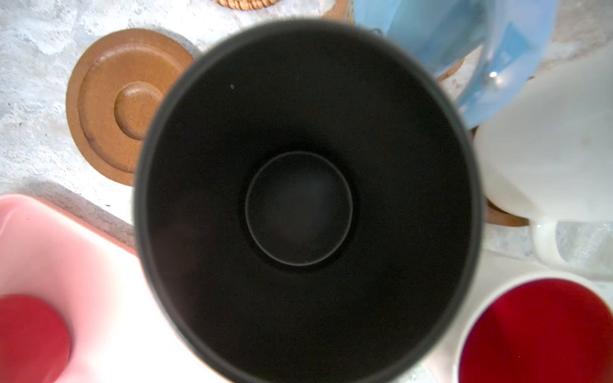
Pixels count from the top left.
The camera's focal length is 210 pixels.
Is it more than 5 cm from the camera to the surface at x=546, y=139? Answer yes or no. yes
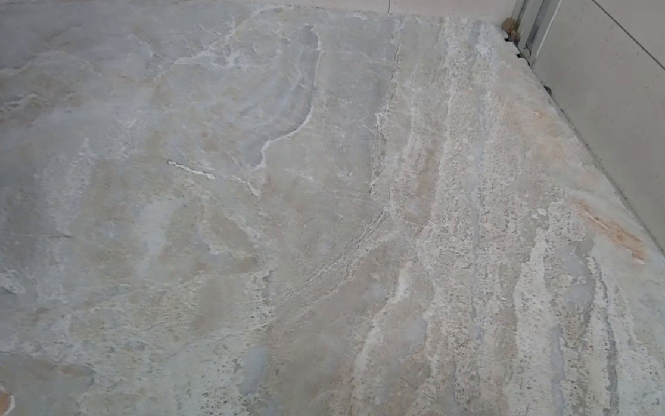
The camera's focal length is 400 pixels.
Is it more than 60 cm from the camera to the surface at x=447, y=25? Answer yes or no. no
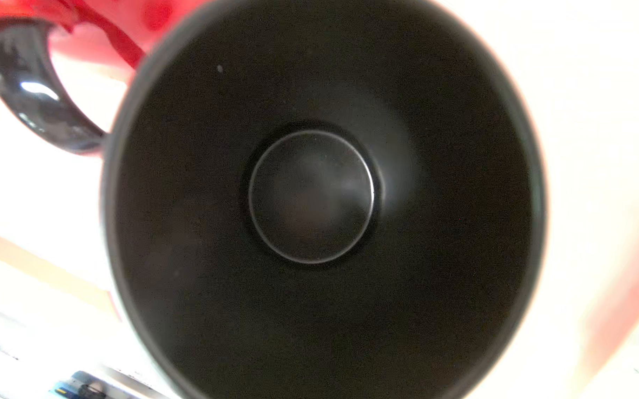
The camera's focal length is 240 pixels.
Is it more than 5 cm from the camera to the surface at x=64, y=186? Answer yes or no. yes
